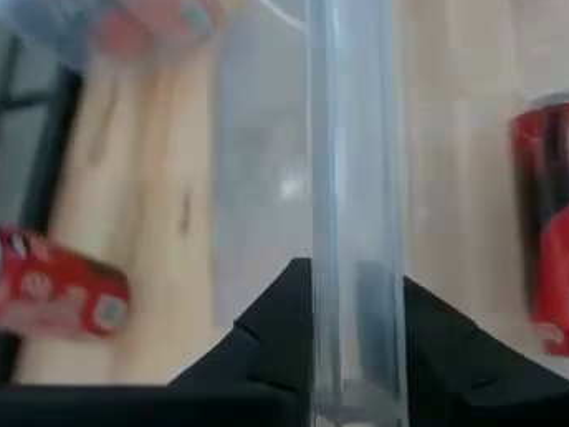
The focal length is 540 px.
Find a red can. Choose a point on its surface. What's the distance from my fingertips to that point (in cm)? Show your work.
Where the fingertips would meet: at (340, 285), depth ~ 11.0 cm
Red can: at (15, 285), depth ~ 32.2 cm
Ahead = object depth - fingertip depth = 32.2 - 11.0 = 21.2 cm
Right of the fingertips ~ -17.7 cm
Down from the fingertips ~ 3.8 cm
Total distance = sqrt(ahead**2 + right**2 + down**2) = sqrt(21.2**2 + (-17.7)**2 + 3.8**2) = 27.9 cm
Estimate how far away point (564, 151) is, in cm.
28.0
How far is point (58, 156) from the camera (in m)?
0.505
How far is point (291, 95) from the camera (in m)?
0.429
